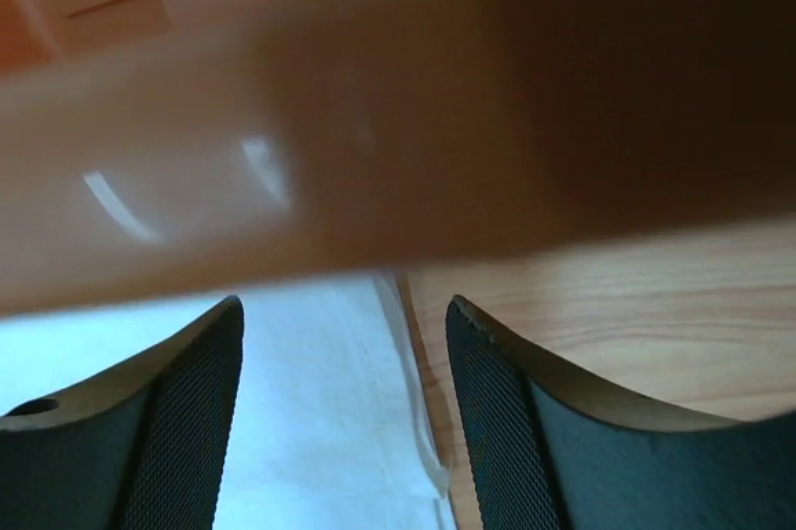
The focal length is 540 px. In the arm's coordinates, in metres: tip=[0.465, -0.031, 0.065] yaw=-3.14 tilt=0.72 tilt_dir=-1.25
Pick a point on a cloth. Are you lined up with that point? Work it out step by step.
Cloth: at (335, 485)
Going straight down, the gripper lands at: (380, 276)
Error right in the image ≈ -0.018 m
Error up in the image ≈ -0.089 m
Image right, in the arm's axes = (cos(yaw), sin(yaw)) = (cos(-3.14), sin(-3.14)) = (-1.000, -0.002)
Image up, in the arm's axes = (-sin(yaw), cos(yaw)) = (0.002, -1.000)
Move = error right × image right + error up × image up = -0.018 × (-1.000, -0.002) + (-0.089) × (0.002, -1.000) = (0.018, 0.089) m
Goal = tip + move = (0.465, -0.031) + (0.018, 0.089) = (0.483, 0.058) m
Distance to move = √(0.018² + 0.089²) = 0.091 m
Lined up (within 0.02 m)? 0.091 ≥ 0.02, so no
